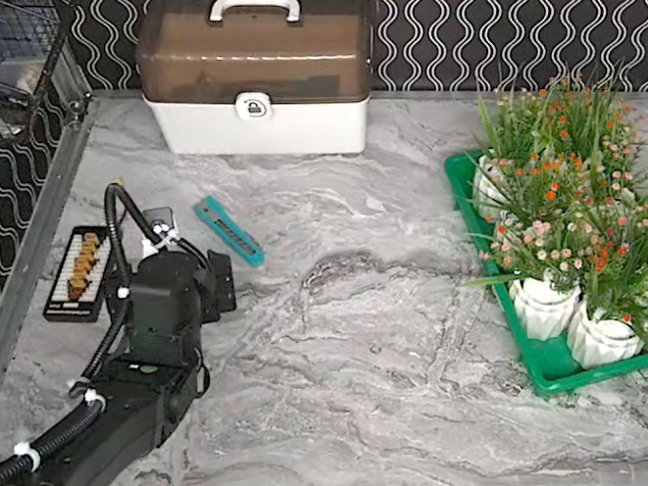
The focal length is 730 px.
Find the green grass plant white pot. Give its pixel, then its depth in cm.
(518, 136), 100.5 cm
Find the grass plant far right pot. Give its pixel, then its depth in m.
(621, 308), 0.885 m
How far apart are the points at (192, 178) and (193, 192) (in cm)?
2.6
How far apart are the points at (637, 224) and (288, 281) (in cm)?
46.3
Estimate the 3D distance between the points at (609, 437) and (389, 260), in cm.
36.0
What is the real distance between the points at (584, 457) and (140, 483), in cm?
51.6
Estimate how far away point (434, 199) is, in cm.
110.0
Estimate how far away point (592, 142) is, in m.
0.96
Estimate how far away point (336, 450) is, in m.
0.86
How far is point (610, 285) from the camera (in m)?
0.87
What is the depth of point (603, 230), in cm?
93.1
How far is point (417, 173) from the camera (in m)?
1.13
